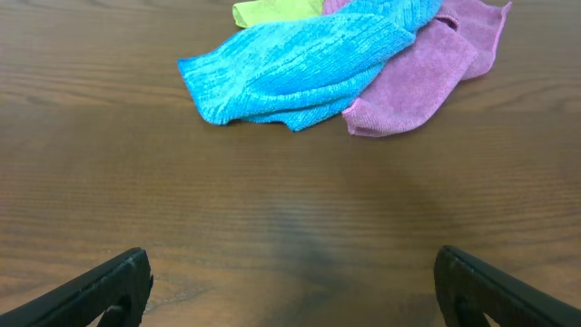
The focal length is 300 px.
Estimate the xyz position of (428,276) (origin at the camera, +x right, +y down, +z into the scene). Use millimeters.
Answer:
(96, 79, 201)

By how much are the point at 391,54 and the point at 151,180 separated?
0.812 feet

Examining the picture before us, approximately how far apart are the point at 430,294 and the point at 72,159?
1.024 ft

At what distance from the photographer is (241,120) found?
29.4cm

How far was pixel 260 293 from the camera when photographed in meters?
0.20

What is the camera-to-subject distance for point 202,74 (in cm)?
32.9

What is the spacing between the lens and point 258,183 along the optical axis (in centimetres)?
24.8

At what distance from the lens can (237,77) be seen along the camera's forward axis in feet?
1.01

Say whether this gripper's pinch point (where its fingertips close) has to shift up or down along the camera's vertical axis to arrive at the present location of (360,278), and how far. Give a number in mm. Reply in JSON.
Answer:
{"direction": "down", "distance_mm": 45}

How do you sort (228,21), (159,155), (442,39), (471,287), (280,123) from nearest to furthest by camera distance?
(471,287), (159,155), (280,123), (442,39), (228,21)

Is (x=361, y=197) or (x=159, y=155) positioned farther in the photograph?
(x=159, y=155)

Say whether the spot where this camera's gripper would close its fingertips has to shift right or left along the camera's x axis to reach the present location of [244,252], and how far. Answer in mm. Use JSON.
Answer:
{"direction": "left", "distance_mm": 31}

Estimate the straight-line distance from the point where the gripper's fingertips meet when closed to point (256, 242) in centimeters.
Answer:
12.7

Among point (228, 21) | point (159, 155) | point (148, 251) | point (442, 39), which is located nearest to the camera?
point (148, 251)

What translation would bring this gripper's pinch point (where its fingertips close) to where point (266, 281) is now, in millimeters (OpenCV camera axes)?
(-14, 46, 105)

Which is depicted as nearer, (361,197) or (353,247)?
(353,247)

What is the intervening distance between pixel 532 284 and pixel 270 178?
201 mm

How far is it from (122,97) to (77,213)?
0.455ft

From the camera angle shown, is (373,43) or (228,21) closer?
(373,43)

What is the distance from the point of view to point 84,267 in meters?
0.21

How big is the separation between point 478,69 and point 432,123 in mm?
100

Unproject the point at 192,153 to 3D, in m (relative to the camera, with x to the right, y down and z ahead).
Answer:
(-0.086, -0.008, 0.268)

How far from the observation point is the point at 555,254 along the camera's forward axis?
0.21 m

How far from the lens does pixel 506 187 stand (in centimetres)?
24.5

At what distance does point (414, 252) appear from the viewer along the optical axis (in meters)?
0.21

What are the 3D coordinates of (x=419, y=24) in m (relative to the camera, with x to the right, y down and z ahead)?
(0.128, -0.133, 0.284)

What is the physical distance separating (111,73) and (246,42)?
16.3 centimetres
